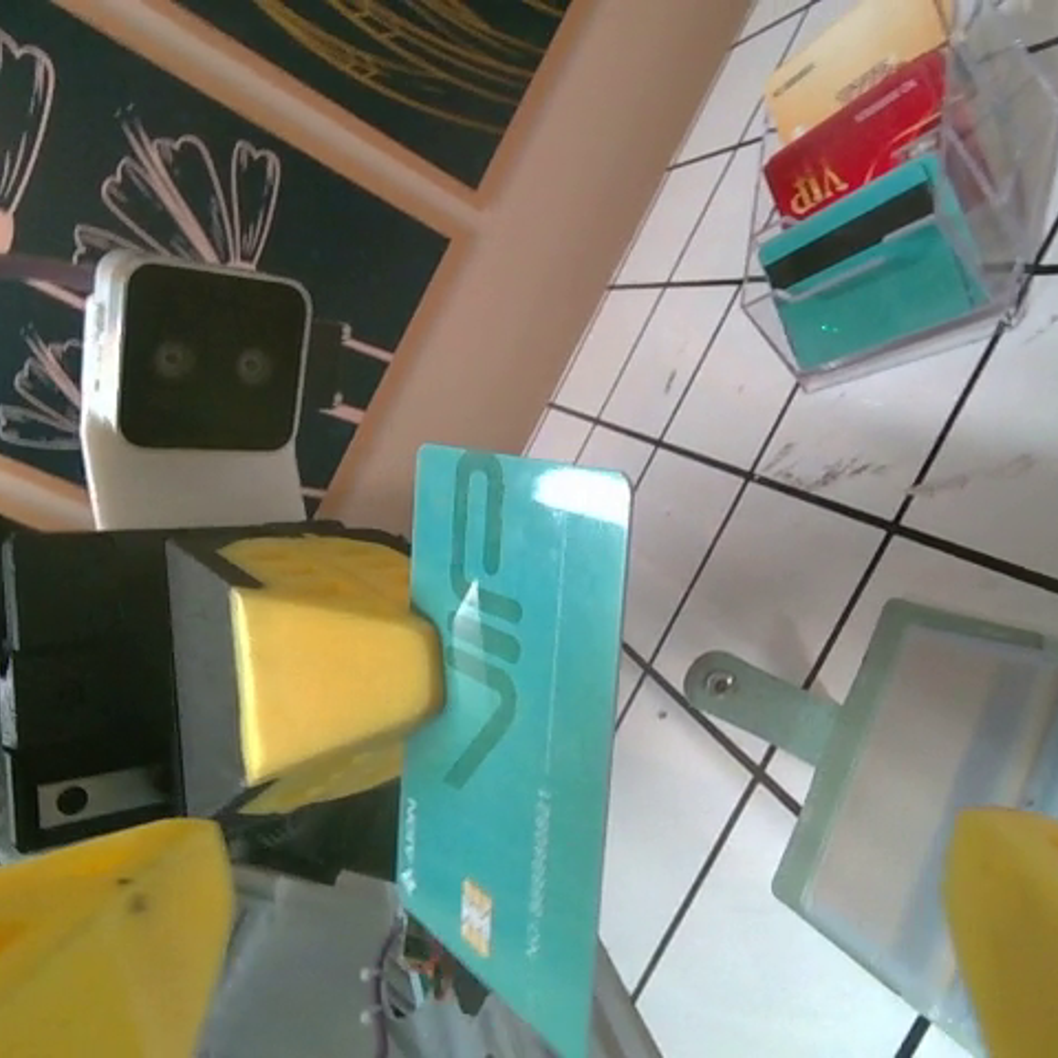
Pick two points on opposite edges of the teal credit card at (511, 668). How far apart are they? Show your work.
Actual span: about 8.1 cm
Opposite edges: (490, 987), (525, 460)
Span in the image = sqrt((525 - 490)^2 + (987 - 460)^2) = 528 px
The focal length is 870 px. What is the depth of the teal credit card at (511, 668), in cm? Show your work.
Depth = focal length * actual span / span in the image = 870 * 8.1 / 528 = 13.3 cm
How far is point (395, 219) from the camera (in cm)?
68.2
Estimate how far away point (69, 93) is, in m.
0.597
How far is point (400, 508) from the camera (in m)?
0.736
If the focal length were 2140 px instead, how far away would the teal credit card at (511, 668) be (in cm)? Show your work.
Depth = focal length * actual span / span in the image = 2140 * 8.1 / 528 = 32.8 cm
